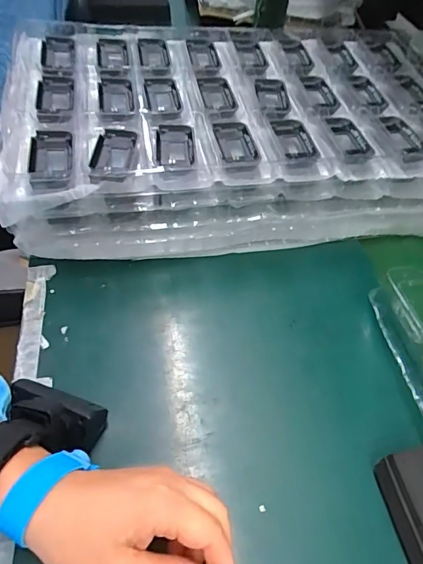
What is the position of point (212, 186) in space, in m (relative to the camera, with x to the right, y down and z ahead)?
(0.002, -0.089, 0.404)

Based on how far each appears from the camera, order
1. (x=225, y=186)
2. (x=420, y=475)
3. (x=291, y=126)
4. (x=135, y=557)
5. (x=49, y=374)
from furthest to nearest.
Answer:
(x=291, y=126), (x=225, y=186), (x=49, y=374), (x=420, y=475), (x=135, y=557)

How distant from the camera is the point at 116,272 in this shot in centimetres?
45.5

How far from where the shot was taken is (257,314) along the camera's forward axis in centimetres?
41.3

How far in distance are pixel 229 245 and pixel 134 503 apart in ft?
0.93

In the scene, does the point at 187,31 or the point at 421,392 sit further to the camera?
the point at 187,31

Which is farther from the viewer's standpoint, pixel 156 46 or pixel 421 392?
pixel 156 46

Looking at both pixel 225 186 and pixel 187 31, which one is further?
pixel 187 31

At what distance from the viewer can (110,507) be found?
24.6 cm

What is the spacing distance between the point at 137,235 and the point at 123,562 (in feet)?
0.93

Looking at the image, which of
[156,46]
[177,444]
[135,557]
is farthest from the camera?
[156,46]

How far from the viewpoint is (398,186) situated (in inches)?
18.19

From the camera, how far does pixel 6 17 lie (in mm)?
772

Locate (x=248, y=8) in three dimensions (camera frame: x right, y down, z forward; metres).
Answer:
(0.068, -0.498, 0.789)

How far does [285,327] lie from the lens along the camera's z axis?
0.41 metres

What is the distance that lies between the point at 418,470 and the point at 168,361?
0.21 m

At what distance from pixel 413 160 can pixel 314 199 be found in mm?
108

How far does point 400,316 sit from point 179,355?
208 mm

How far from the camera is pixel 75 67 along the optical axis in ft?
1.61

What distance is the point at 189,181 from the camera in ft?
1.31

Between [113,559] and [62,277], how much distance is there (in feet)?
0.90

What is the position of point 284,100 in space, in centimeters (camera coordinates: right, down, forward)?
(8.6, -21.2, 50.3)

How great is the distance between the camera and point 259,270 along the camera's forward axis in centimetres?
45.6
